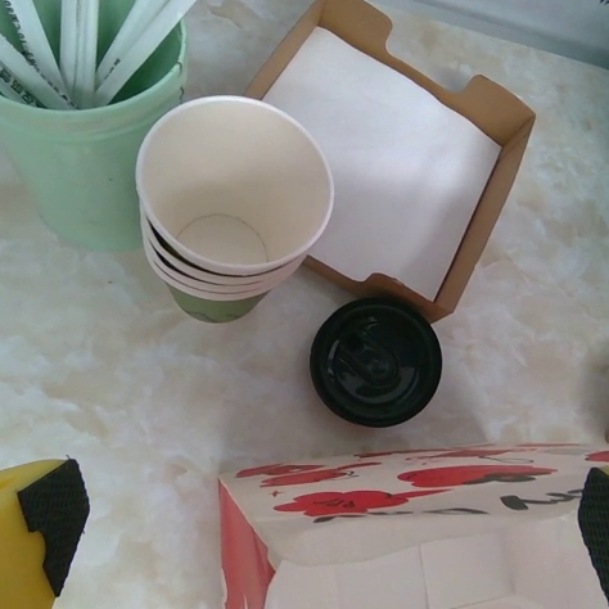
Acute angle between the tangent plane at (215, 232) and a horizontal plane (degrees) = 3
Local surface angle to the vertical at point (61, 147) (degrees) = 0
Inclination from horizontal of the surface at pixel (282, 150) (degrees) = 75
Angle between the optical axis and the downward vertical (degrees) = 20
